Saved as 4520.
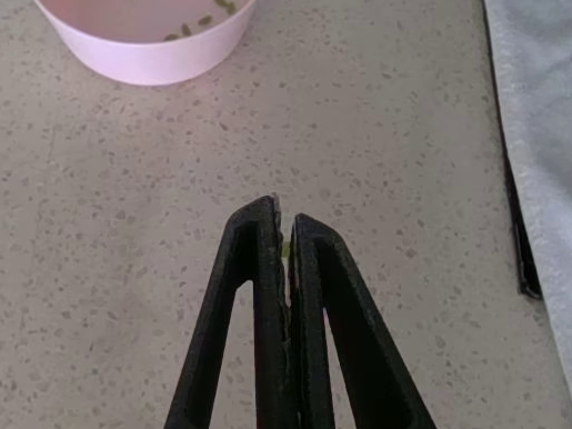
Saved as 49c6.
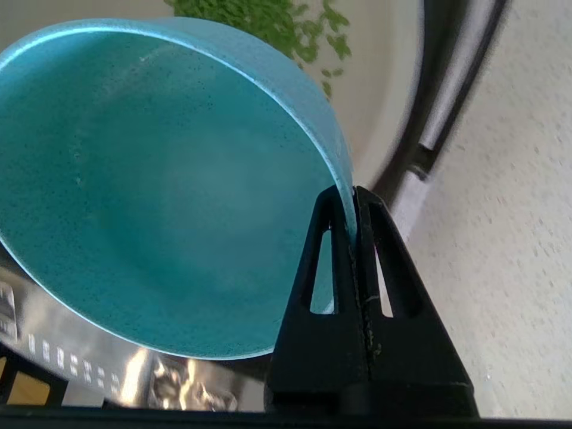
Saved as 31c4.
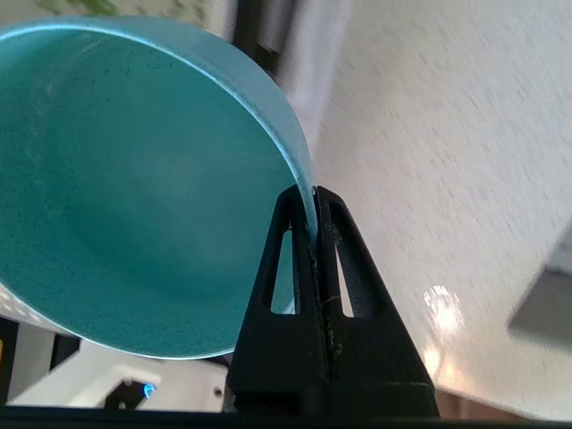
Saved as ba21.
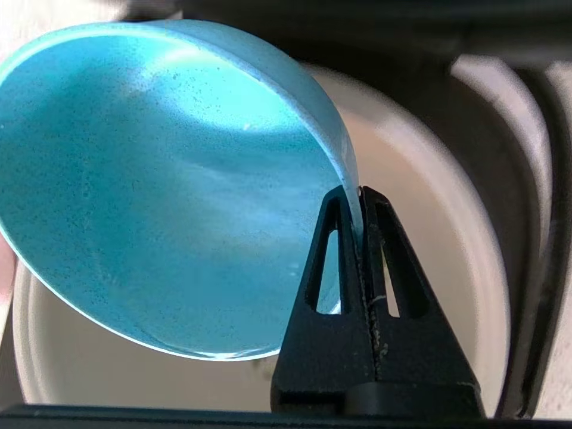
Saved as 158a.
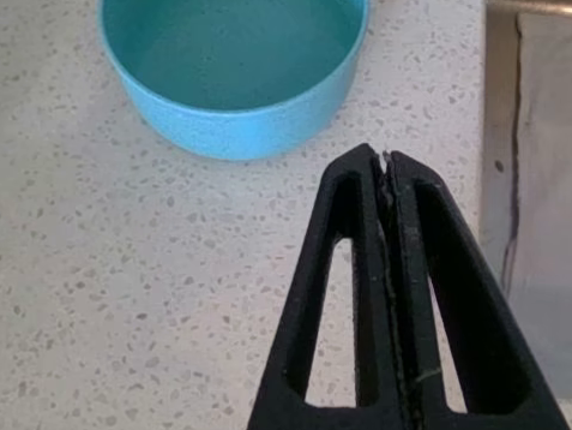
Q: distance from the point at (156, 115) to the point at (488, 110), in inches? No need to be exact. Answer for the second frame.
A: 11 inches
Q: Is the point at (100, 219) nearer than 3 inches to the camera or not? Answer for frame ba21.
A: No.
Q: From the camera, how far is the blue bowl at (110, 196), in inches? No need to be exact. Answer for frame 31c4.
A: It's roughly 7 inches from the lens.
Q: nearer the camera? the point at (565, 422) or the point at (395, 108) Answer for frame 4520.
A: The point at (565, 422) is closest.
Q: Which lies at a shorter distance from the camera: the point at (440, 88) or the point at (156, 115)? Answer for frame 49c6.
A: The point at (156, 115) is nearer the lens.
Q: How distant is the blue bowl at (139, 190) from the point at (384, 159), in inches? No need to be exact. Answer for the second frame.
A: roughly 5 inches
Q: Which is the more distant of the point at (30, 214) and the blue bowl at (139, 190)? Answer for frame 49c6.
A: The farther one is the blue bowl at (139, 190).
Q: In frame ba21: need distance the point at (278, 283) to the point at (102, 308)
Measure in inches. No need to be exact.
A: Close to 3 inches.
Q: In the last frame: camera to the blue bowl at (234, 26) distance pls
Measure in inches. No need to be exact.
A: I'd estimate 15 inches.
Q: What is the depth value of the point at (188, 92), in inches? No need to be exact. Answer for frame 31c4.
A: It's 6 inches away.
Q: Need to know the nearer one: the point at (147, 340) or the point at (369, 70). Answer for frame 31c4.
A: The point at (147, 340) is closer to the camera.
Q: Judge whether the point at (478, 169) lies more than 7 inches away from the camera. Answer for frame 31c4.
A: Yes.
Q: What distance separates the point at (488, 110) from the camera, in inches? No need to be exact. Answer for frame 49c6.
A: Roughly 13 inches.
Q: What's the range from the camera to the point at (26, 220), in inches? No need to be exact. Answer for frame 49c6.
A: About 6 inches from the camera.
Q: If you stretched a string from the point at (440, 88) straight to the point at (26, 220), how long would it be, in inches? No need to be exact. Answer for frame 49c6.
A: Around 8 inches.
